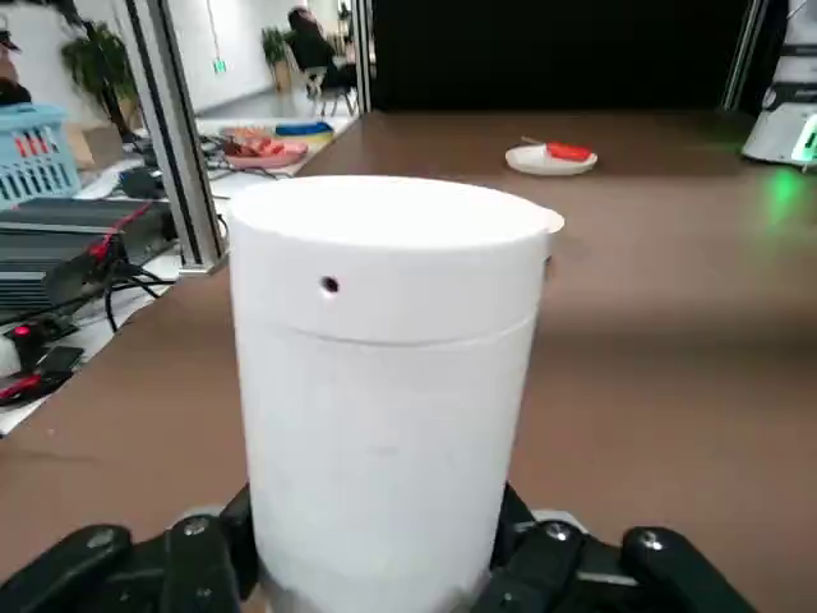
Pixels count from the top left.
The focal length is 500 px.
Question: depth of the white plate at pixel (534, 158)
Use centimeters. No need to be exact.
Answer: Roughly 101 cm.

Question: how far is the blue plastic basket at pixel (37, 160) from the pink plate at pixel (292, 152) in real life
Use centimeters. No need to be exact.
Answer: Roughly 49 cm.

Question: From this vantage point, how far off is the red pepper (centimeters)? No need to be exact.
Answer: Roughly 103 cm.

